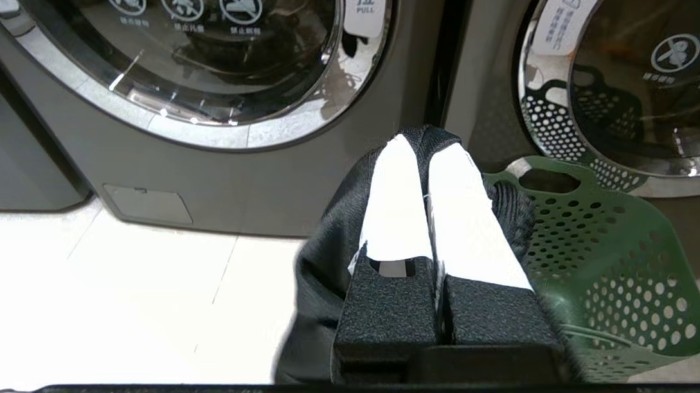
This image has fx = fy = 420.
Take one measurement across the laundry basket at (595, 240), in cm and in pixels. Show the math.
Physical span ≈ 30.5 cm
Opposite edges: (562, 162), (650, 369)
Span in the image = √((650 − 562)² + (369 − 162)²) = 225 px
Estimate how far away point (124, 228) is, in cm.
92.9
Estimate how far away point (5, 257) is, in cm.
86.1
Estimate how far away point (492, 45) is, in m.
0.549
